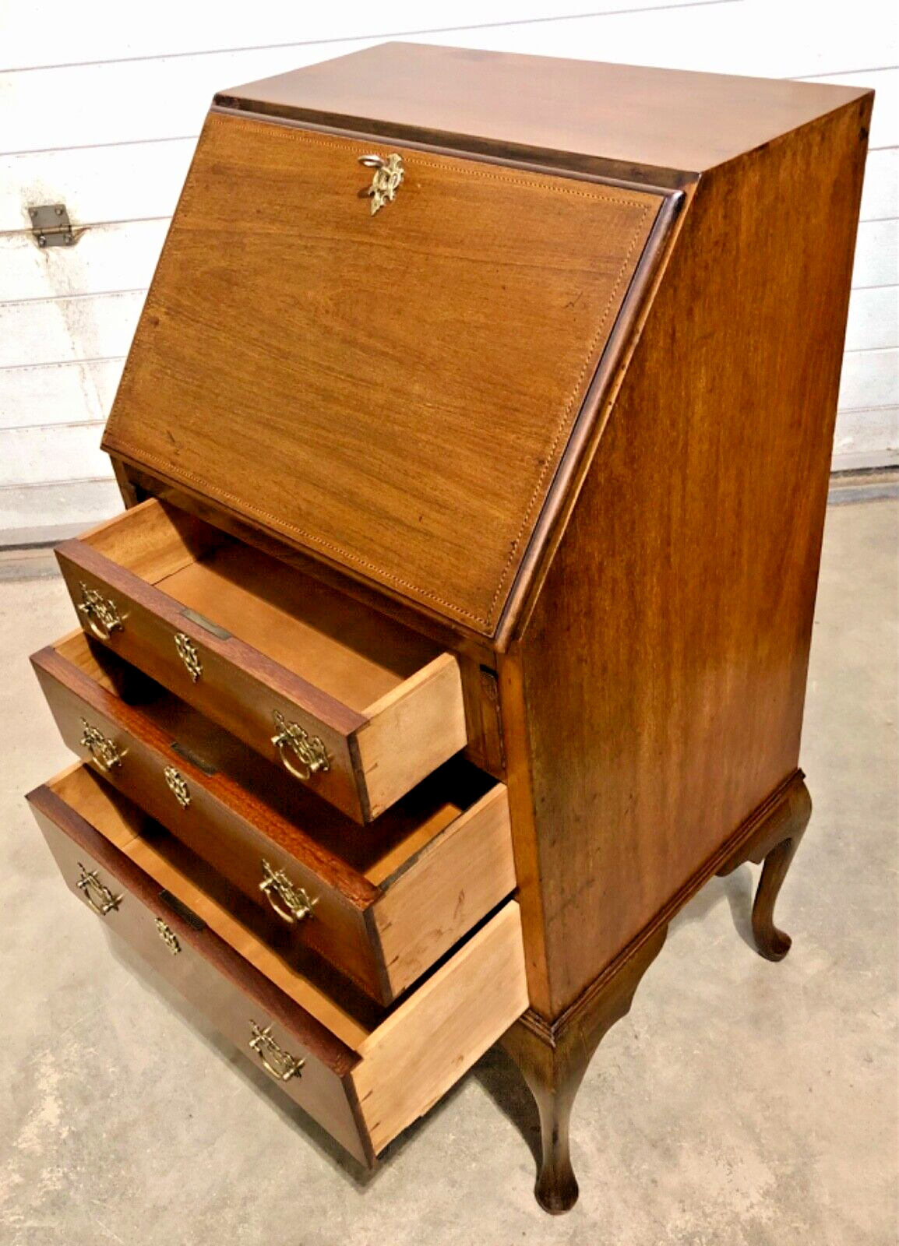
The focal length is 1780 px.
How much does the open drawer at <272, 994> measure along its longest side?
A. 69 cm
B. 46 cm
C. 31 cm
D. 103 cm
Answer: B
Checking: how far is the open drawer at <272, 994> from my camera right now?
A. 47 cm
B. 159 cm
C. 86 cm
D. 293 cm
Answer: B
